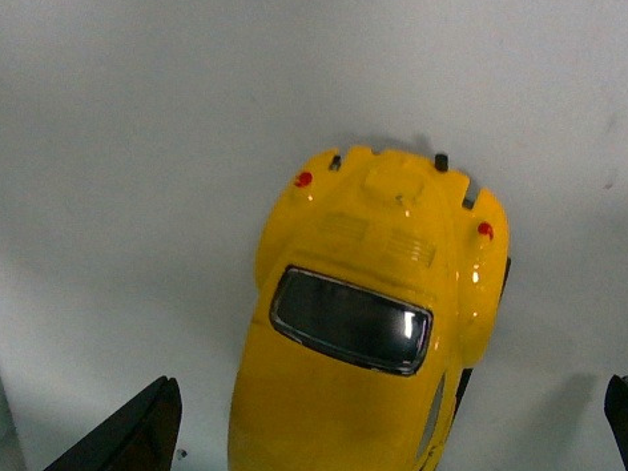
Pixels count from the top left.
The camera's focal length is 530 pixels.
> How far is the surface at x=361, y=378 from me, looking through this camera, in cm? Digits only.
7.8
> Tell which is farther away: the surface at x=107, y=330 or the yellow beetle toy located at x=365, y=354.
surface at x=107, y=330
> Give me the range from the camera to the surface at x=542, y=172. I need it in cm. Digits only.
9.1
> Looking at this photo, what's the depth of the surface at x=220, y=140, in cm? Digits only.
11.3
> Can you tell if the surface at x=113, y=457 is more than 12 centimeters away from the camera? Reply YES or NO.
NO
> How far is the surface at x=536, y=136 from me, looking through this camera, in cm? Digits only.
8.9
